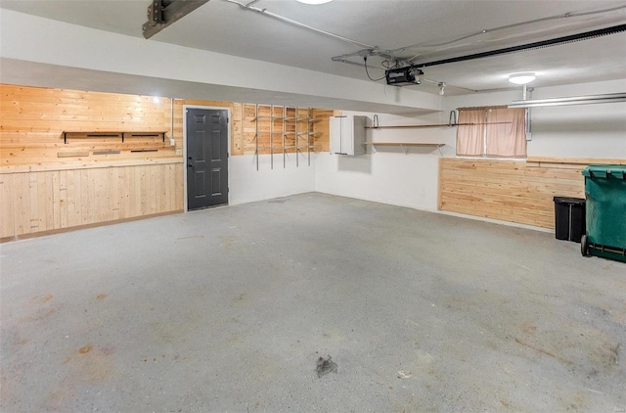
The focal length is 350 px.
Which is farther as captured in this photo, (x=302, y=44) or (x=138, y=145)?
(x=138, y=145)

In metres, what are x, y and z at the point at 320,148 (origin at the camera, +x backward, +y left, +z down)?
(-9.30, -0.19, -1.54)

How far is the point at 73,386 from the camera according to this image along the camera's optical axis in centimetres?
205

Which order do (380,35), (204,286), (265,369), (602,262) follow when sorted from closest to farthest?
1. (265,369)
2. (380,35)
3. (204,286)
4. (602,262)

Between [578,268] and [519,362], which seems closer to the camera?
[519,362]

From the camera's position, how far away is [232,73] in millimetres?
3592

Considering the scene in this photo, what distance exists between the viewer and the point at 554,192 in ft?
17.9

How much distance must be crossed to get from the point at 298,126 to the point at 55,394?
768 cm

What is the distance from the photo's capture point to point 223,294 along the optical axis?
3.29 metres

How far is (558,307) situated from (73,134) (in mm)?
6598

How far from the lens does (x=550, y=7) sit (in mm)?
2357

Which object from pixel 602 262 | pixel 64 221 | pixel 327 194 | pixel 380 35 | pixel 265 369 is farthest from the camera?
pixel 327 194

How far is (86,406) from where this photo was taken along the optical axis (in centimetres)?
189

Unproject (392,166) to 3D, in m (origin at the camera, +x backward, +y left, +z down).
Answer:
(-7.73, -1.76, -0.87)

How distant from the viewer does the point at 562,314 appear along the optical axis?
291cm

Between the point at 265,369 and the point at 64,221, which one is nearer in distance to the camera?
the point at 265,369

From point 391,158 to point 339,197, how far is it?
5.41ft

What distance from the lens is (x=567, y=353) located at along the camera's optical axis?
7.80ft

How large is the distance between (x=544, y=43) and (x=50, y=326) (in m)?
4.75

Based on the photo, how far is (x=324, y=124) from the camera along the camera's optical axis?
910cm

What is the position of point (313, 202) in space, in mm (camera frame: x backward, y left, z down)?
(-8023, -11, -101)

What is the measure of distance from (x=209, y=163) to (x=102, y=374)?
5.44m

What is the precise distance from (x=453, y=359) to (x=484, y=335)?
1.51ft
